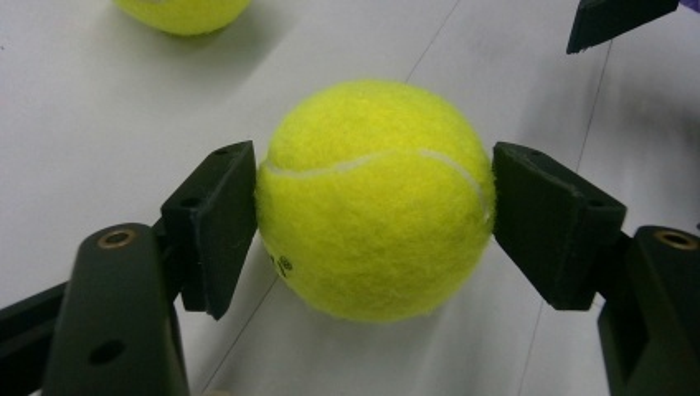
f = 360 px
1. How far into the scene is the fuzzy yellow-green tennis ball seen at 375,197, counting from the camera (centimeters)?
The fuzzy yellow-green tennis ball seen at 375,197 sits 6.6cm from the camera.
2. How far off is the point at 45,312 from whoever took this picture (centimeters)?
Judging by eye, the point at 45,312 is 6.5cm from the camera.
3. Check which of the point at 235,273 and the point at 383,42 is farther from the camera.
Between the point at 235,273 and the point at 383,42, the object deeper in the scene is the point at 383,42.
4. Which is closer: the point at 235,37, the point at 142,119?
Between the point at 235,37 and the point at 142,119, the one more in the foreground is the point at 142,119.
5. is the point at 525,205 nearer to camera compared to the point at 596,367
yes
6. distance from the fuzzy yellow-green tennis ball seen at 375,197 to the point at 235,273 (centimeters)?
The distance of the fuzzy yellow-green tennis ball seen at 375,197 from the point at 235,273 is about 4.3cm.
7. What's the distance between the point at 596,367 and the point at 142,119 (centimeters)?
Measured in 3D, the distance from the point at 596,367 to the point at 142,119 is 19.6cm.
